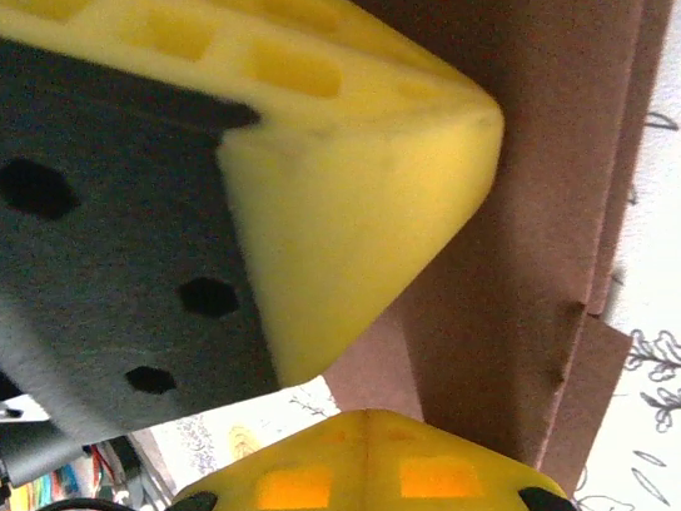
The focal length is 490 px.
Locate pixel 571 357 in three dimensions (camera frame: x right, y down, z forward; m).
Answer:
(0.033, 0.015, 0.068)

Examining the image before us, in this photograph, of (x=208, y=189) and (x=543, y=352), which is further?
(x=543, y=352)

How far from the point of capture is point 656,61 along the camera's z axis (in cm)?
5.1

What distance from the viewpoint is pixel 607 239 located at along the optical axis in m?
0.060

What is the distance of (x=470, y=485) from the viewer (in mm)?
69

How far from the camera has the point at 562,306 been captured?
0.067 meters

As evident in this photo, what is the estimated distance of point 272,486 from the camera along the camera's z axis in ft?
0.234

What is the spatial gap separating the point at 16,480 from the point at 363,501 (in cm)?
40.4

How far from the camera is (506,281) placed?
0.072m

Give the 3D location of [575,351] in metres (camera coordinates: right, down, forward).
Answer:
(0.033, 0.014, 0.068)

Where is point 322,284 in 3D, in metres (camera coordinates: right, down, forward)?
(-0.002, 0.003, 0.049)

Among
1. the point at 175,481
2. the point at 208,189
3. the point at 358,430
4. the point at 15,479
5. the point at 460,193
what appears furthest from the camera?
the point at 15,479

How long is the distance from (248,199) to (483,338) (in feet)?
0.173

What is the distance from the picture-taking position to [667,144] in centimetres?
5.2

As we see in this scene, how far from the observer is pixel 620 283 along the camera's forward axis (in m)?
0.060

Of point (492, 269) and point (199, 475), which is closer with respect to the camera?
point (492, 269)

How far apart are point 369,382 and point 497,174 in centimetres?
5.7

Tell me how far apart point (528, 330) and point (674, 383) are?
0.064 ft

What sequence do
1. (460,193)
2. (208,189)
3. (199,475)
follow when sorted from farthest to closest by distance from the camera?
(199,475), (460,193), (208,189)

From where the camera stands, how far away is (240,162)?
1.49 inches

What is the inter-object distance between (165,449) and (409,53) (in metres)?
0.267
